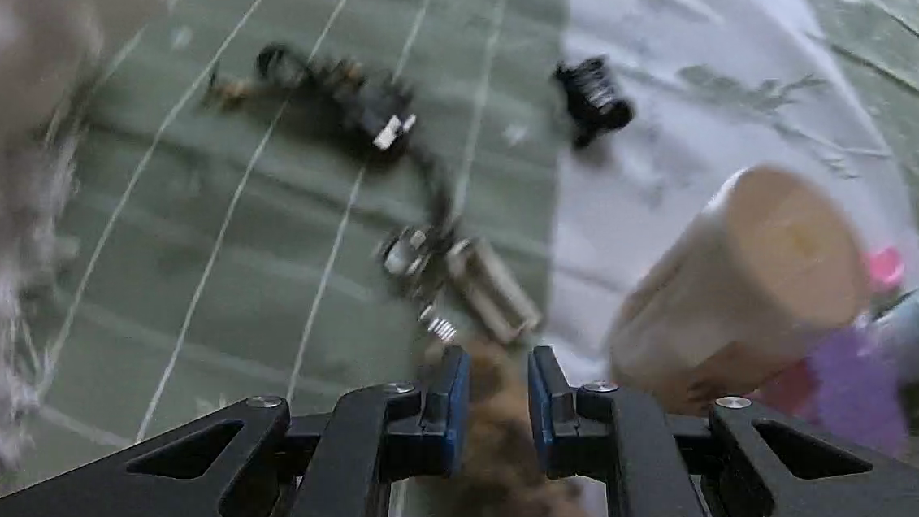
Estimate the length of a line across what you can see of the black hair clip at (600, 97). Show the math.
Real size ≈ 3.5 cm
Opposite edges: (566, 107), (622, 91)
Size in the image = √((622 - 566)² + (107 - 91)²) = 58 px
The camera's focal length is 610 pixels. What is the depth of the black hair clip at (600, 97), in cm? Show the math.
Distance = focal length · real size / size in the image = 610 · 3.5 / 58 = 36.8 cm
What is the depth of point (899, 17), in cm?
71.1
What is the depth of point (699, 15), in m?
0.49
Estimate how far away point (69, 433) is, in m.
0.17
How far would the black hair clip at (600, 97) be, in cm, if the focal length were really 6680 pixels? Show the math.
Distance = focal length · real size / size in the image = 6680 · 3.5 / 58 = 403.1 cm
